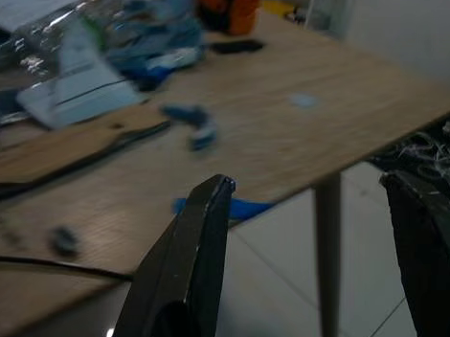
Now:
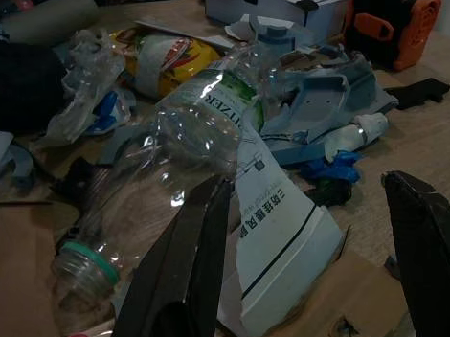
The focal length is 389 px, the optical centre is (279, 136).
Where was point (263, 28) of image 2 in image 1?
[128, 0]
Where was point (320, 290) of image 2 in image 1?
[110, 114]
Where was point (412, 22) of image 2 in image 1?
out of view
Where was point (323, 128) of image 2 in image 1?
[147, 52]
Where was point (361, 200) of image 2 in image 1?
[163, 90]
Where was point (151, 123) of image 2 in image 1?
[17, 32]
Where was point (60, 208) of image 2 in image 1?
out of view
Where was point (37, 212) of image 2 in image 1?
out of view
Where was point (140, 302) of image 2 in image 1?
on the gripper
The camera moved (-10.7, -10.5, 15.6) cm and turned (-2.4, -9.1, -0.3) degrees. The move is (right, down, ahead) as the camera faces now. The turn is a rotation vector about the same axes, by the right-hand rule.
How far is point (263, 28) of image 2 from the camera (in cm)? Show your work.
In image 1: (128, 0)
Lens distortion: small
Without the rotation = (128, 0) rotated by (2.4, 9.1, 0.3) degrees = (195, -12)
Shift in x = 195 − 263 = -68 px
Pixels from centre = 195 − 279 = -84 px
Depth = (focal length × move right − pixels from centre × move ahead) / shift = (389 × (-10.7) − (-84) × 15.6) / (-68) = (-4162.3 − (-1310.4)) / (-68) = -2851.9 / (-68) = 41.9 cm
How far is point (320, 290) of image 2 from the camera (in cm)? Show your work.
In image 1: (110, 114)
Lens distortion: small
Without the rotation = (110, 114) rotated by (2.4, 9.1, 0.3) degrees = (179, 98)
Shift in y = 98 − 290 = -192 px
Pixels from centre = 98 − 136 = -38 px
Depth = (focal length × move down − pixels from centre × move ahead) / shift = (389 × (-10.5) − (-38) × 15.6) / (-192) = (-4084.5 − (-592.8)) / (-192) = -3491.7 / (-192) = 18.2 cm
